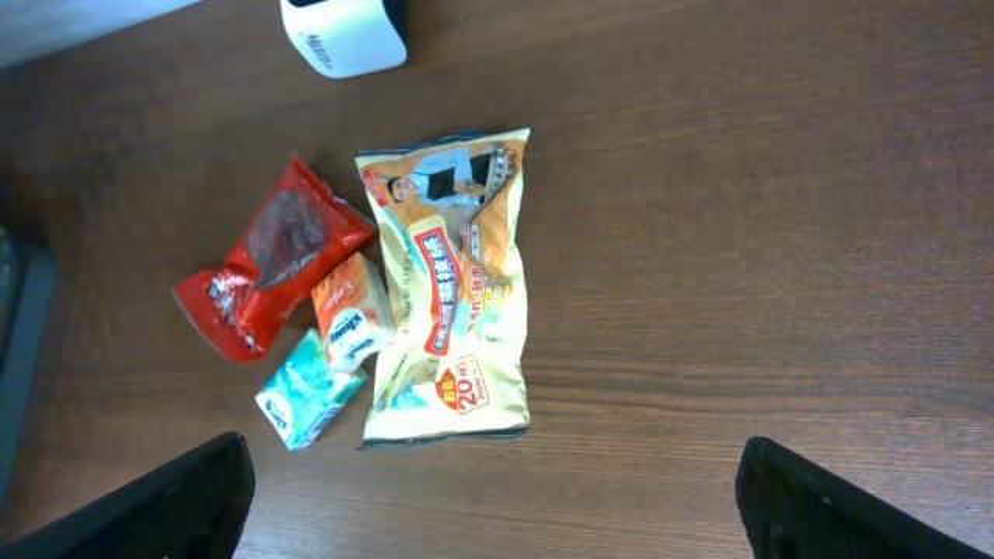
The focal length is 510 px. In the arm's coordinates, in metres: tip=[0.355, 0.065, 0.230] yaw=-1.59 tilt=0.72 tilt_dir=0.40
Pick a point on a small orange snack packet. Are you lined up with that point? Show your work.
Small orange snack packet: at (350, 294)
Going straight down, the gripper lands at: (621, 412)
Error right in the picture ≈ -0.176 m
Error up in the picture ≈ 0.077 m
Picture right, in the arm's axes = (cos(yaw), sin(yaw)) = (cos(-1.59), sin(-1.59)) = (-0.019, -1.000)
Picture up, in the arm's axes = (-sin(yaw), cos(yaw)) = (1.000, -0.019)
Move = error right * picture right + error up * picture up = -0.176 * (-0.019, -1.000) + 0.077 * (1.000, -0.019) = (0.080, 0.175) m
Target = tip + move = (0.355, 0.065) + (0.080, 0.175) = (0.435, 0.240) m
Distance to move = sqrt(0.080^2 + 0.175^2) = 0.192 m
Lined up (within 0.02 m)? 0.192 >= 0.02, so no
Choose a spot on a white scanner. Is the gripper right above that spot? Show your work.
White scanner: at (347, 31)
Going straight down, the gripper lands at: (621, 412)
Error right in the picture ≈ -0.189 m
Error up in the picture ≈ 0.283 m
Picture right, in the arm's axes = (cos(yaw), sin(yaw)) = (cos(-1.59), sin(-1.59)) = (-0.019, -1.000)
Picture up, in the arm's axes = (-sin(yaw), cos(yaw)) = (1.000, -0.019)
Move = error right * picture right + error up * picture up = -0.189 * (-0.019, -1.000) + 0.283 * (1.000, -0.019) = (0.287, 0.184) m
Target = tip + move = (0.355, 0.065) + (0.287, 0.184) = (0.642, 0.249) m
Distance to move = sqrt(0.287^2 + 0.184^2) = 0.341 m
Lined up (within 0.02 m)? 0.341 >= 0.02, so no
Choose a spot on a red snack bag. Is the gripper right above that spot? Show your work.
Red snack bag: at (305, 233)
Going straight down, the gripper lands at: (621, 412)
Error right in the picture ≈ -0.229 m
Error up in the picture ≈ 0.129 m
Picture right, in the arm's axes = (cos(yaw), sin(yaw)) = (cos(-1.59), sin(-1.59)) = (-0.019, -1.000)
Picture up, in the arm's axes = (-sin(yaw), cos(yaw)) = (1.000, -0.019)
Move = error right * picture right + error up * picture up = -0.229 * (-0.019, -1.000) + 0.129 * (1.000, -0.019) = (0.133, 0.227) m
Target = tip + move = (0.355, 0.065) + (0.133, 0.227) = (0.488, 0.292) m
Distance to move = sqrt(0.133^2 + 0.227^2) = 0.263 m
Lined up (within 0.02 m)? 0.263 >= 0.02, so no
